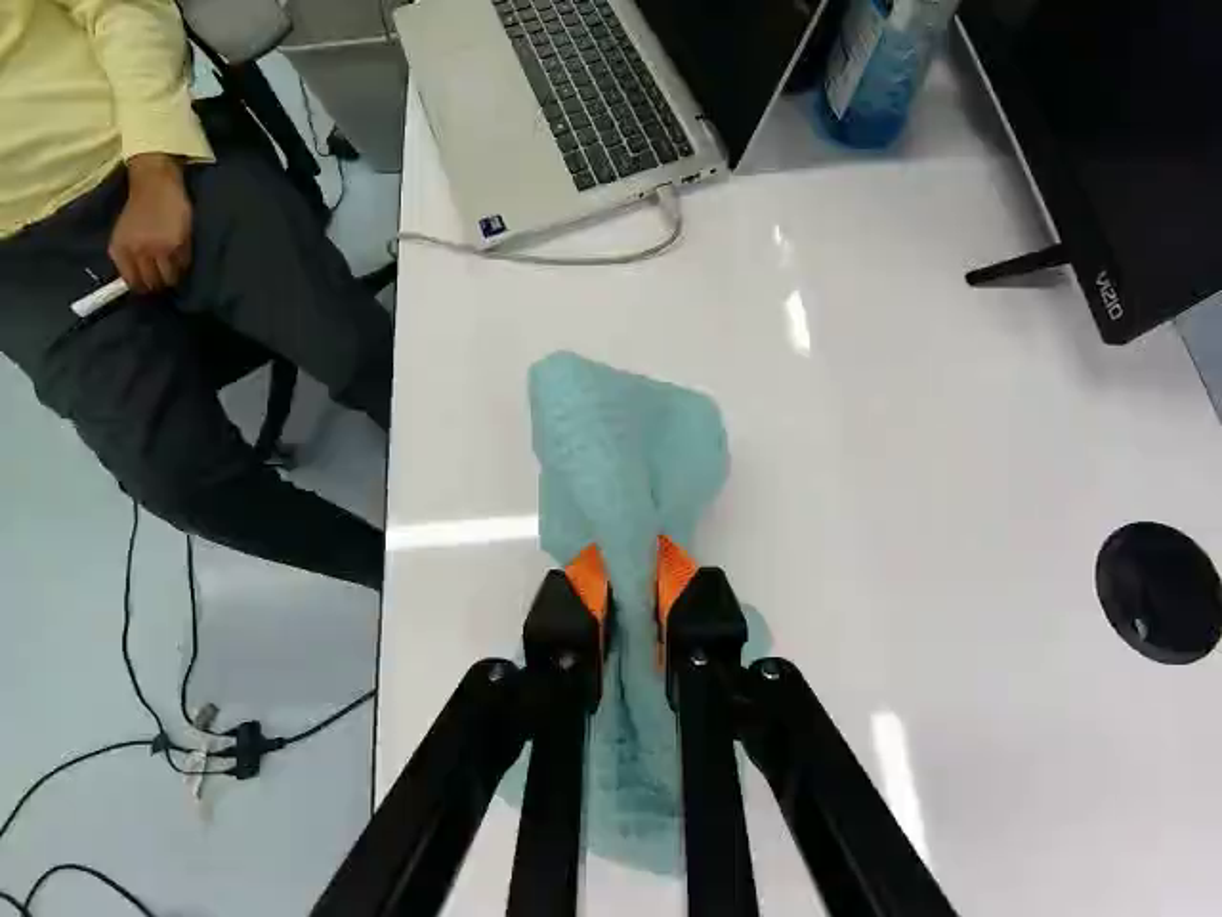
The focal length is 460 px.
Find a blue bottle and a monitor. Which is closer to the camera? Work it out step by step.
Blue bottle: at (875, 75), depth ≈ 33.7 cm
Monitor: at (1110, 151), depth ≈ 27.2 cm
Compare the depths: 27.2 < 33.7
Closer to the camera: monitor
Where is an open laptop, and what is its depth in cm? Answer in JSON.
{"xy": [573, 115], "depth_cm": 38.9}
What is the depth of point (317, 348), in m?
0.629
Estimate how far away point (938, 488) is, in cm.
30.5
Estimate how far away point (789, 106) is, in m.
0.404
